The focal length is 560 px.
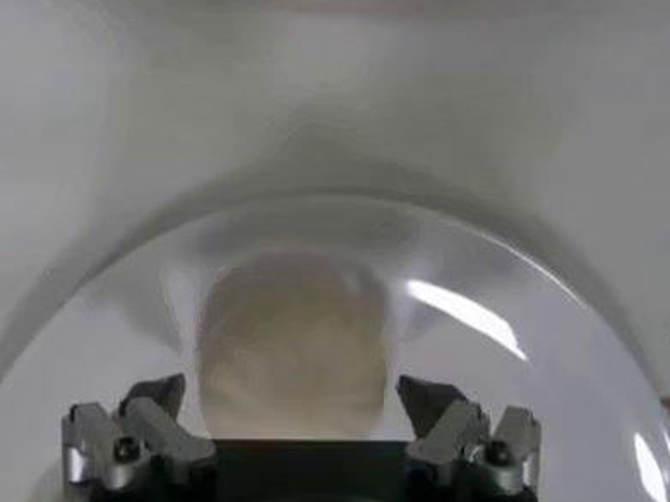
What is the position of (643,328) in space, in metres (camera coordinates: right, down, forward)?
(0.145, 0.037, 0.285)

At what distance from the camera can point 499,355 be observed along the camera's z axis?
0.856 feet

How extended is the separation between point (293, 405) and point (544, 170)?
0.528 feet

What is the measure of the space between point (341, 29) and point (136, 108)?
10.3 cm

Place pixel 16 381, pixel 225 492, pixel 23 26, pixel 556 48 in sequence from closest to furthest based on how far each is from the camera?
pixel 225 492 → pixel 16 381 → pixel 23 26 → pixel 556 48

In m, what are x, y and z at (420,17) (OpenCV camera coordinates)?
(0.040, -0.110, 0.272)

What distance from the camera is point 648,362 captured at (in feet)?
0.936

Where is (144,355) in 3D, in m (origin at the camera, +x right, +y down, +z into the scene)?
(-0.081, 0.044, 0.230)

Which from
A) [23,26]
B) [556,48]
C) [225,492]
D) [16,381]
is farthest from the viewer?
[556,48]

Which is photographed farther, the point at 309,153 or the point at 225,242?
the point at 309,153

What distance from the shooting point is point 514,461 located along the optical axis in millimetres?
152

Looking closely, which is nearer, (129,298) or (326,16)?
(129,298)

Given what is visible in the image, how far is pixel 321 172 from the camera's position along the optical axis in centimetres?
26.1

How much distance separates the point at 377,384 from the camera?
0.253m

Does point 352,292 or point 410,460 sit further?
point 352,292

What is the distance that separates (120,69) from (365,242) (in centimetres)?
13.6

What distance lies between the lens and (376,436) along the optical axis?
25.6 cm

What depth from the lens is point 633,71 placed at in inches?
11.39

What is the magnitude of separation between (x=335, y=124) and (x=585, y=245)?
132 millimetres

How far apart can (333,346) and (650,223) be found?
6.53 inches

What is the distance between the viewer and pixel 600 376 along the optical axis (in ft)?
0.854

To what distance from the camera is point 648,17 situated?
0.957 ft

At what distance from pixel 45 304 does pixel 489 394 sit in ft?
0.668
